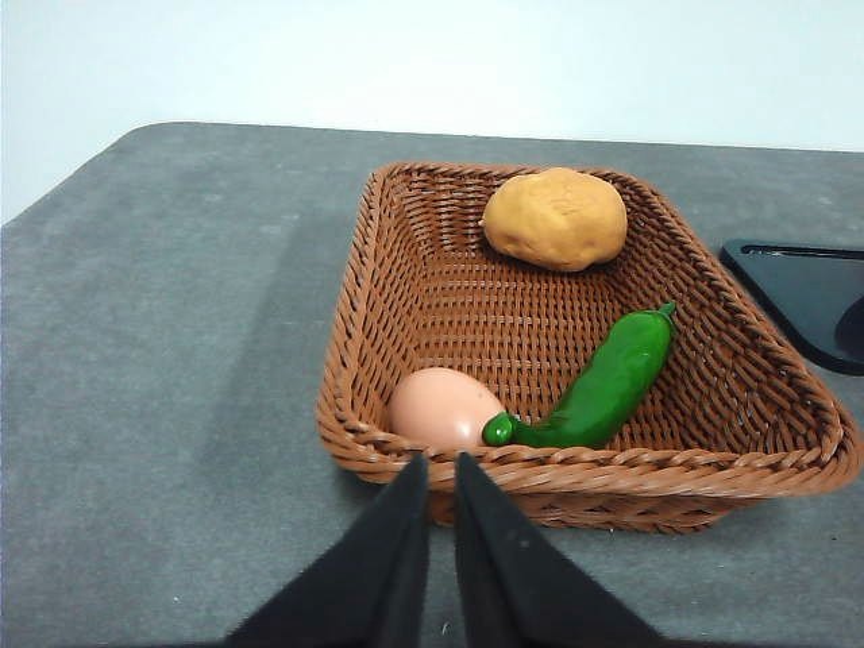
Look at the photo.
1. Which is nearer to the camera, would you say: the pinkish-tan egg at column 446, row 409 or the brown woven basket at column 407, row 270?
That's the pinkish-tan egg.
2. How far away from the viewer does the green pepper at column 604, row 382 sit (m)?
Roughly 0.279 m.
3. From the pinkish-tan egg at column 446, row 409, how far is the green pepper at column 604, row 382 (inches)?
approx 3.2 in
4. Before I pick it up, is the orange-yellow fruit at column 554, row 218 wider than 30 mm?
yes
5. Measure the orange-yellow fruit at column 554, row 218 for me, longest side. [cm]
around 9.2 cm
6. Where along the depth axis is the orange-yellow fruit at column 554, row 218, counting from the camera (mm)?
Roughly 375 mm from the viewpoint.
